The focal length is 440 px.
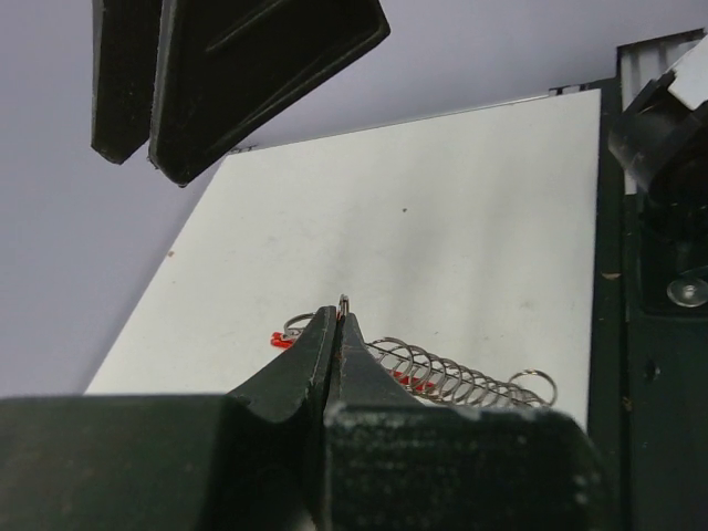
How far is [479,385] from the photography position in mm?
409

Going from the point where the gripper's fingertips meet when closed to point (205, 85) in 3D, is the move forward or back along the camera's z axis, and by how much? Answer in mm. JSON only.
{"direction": "back", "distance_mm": 21}

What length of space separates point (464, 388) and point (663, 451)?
0.532ft

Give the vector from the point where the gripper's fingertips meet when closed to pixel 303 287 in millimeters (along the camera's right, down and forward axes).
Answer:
(-62, 6, 459)

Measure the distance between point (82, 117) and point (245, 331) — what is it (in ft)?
1.474

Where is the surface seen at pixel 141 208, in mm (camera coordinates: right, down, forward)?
(-385, -113, 791)

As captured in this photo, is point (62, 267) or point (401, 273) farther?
point (62, 267)

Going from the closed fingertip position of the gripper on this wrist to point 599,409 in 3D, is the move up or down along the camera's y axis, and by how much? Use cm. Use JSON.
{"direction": "down", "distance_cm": 10.1}

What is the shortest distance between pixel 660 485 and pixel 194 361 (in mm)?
547

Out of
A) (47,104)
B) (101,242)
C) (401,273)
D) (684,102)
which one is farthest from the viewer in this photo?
(101,242)

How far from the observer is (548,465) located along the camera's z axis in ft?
0.100

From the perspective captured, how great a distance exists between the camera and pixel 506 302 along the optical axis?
459mm

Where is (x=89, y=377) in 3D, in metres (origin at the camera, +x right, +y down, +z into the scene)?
(-0.434, 0.177, 0.711)

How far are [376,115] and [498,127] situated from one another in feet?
0.849

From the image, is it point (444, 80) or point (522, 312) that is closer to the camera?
point (522, 312)

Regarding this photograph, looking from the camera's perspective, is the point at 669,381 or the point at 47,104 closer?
the point at 669,381

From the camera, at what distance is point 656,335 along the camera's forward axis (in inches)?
14.87

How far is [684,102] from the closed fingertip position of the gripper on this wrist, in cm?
31.8

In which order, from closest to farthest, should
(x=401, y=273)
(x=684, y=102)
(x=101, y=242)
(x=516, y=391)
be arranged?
(x=684, y=102) < (x=516, y=391) < (x=401, y=273) < (x=101, y=242)

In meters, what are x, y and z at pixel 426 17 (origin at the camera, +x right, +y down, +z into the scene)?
(0.109, -0.367, 0.626)

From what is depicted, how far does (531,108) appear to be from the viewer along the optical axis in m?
0.611

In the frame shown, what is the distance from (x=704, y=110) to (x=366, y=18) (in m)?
0.284

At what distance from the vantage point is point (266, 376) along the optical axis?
0.089 m

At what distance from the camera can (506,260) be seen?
488 millimetres

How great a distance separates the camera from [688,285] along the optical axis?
37.9 centimetres

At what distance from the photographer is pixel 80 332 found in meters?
0.699

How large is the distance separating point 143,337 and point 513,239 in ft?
1.917
